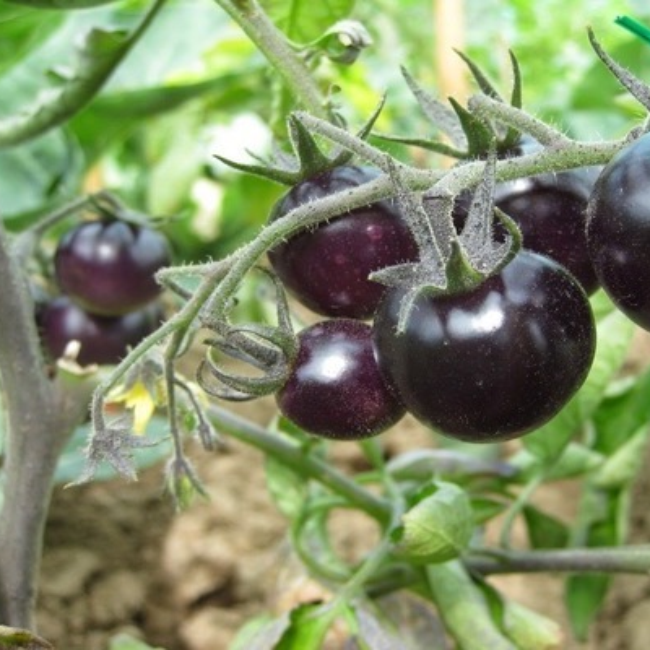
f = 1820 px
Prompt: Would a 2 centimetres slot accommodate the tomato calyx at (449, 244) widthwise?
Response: No.

